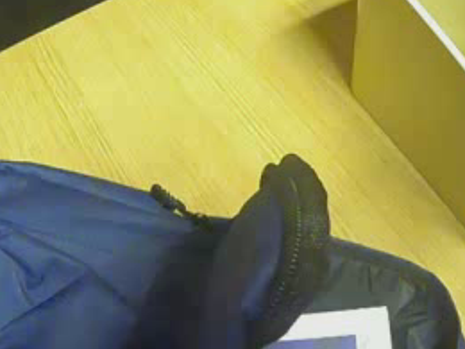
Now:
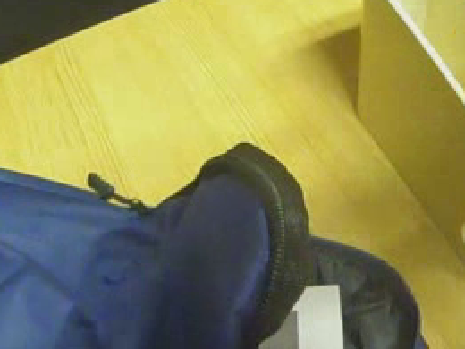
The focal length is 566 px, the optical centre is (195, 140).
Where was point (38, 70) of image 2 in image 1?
[17, 67]
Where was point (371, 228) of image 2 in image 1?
[376, 207]
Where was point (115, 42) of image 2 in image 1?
[95, 33]
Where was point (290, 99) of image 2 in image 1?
[283, 81]
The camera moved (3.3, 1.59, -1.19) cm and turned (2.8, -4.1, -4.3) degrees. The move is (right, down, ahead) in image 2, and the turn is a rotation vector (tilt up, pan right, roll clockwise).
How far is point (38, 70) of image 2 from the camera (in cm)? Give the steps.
Match in image 1: (17, 67)
Lens distortion: too large to triangulate
Depth ≈ 60.6 cm
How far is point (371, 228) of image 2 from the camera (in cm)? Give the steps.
Match in image 1: (376, 207)
Lens distortion: too large to triangulate
Depth ≈ 44.1 cm
